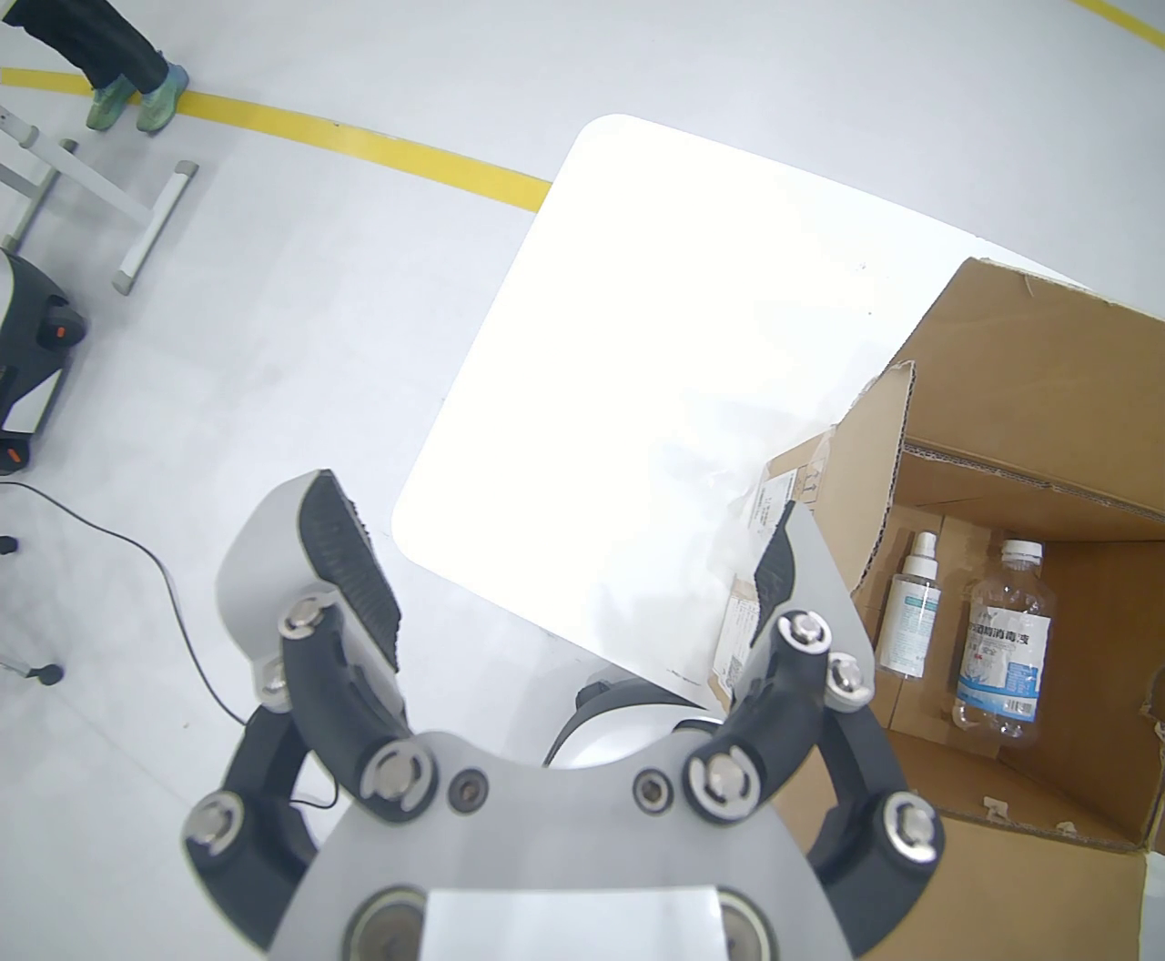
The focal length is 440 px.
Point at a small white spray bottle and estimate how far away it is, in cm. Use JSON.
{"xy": [912, 607], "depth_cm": 38.8}
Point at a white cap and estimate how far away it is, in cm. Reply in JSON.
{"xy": [1022, 551], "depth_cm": 37.0}
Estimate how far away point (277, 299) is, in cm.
121.0
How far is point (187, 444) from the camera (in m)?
1.186
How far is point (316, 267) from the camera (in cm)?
121.1
